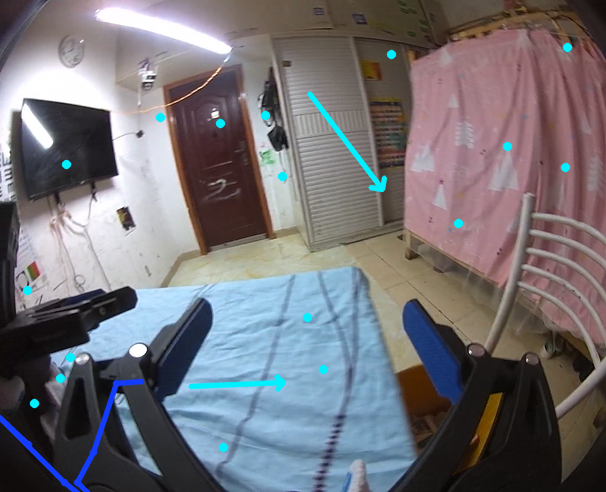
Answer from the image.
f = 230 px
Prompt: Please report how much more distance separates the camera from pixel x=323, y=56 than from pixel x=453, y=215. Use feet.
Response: 1.4

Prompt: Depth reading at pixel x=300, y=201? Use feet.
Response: 6.6

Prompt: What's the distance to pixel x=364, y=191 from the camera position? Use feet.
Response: 6.8

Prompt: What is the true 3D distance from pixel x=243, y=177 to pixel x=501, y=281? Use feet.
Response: 8.0

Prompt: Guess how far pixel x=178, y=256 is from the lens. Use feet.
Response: 8.1

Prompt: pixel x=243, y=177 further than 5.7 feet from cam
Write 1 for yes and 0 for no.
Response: 1

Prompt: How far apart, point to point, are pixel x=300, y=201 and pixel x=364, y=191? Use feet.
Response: 2.0

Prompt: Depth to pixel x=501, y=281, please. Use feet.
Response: 2.7

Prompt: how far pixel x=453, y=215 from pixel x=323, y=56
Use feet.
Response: 5.5

